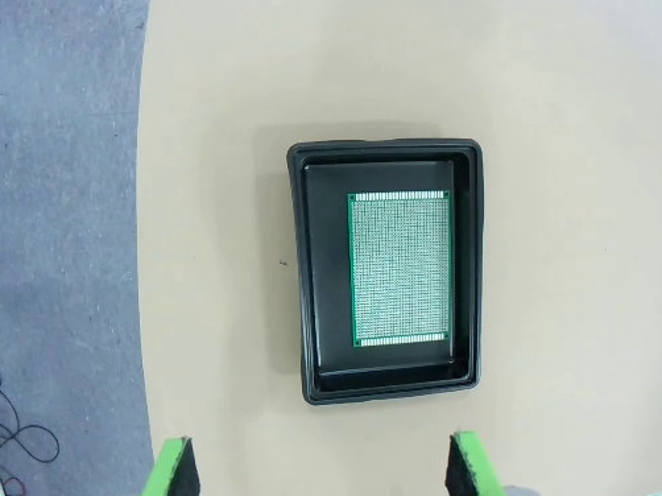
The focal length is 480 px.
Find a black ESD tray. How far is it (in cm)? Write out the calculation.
Location: (329, 170)
Opposite edges: (383, 141), (400, 397)
Size in the image = sqrt((400 - 383)**2 + (397 - 141)**2) = 257 px
Real size ~ 19.0 cm
Depth = focal length * real size / size in the image = 480 * 19.0 / 257 = 35.5 cm
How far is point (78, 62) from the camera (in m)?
1.033
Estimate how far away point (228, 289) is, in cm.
35.6
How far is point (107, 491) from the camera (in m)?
1.351
